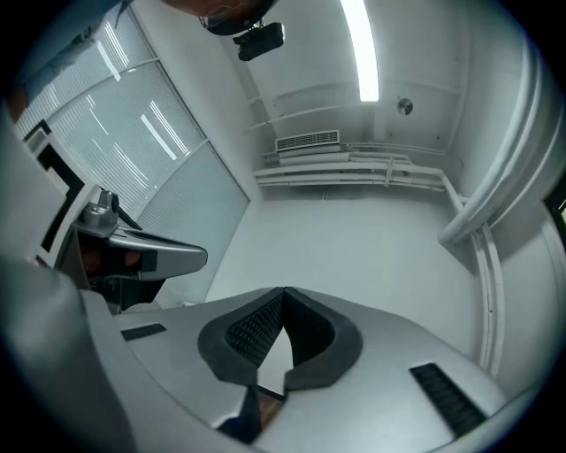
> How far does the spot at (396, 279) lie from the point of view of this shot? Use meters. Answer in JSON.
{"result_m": 1.09}
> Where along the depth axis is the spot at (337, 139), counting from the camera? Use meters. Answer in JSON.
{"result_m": 1.40}
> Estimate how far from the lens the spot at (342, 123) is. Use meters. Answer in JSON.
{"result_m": 1.62}
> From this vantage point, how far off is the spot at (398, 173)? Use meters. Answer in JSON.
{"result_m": 1.38}
